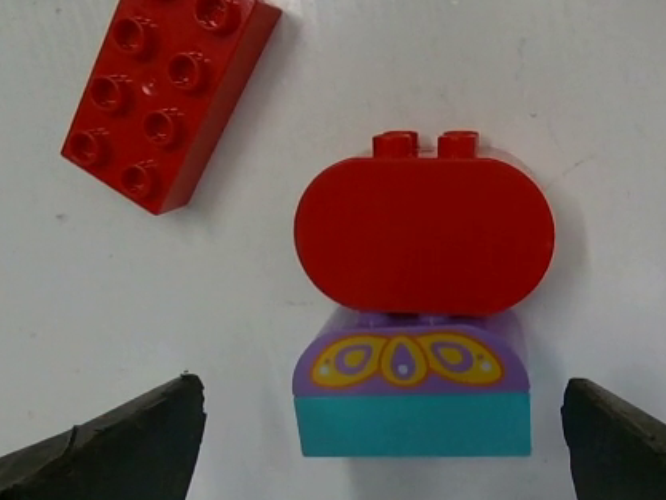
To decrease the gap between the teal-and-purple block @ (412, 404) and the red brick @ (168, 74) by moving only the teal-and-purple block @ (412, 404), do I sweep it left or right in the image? Left
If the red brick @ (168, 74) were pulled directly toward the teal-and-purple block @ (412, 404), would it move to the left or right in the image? Right
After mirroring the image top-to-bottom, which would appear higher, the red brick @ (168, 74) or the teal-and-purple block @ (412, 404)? The teal-and-purple block
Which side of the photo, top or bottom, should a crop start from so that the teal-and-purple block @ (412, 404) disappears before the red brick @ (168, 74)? Bottom
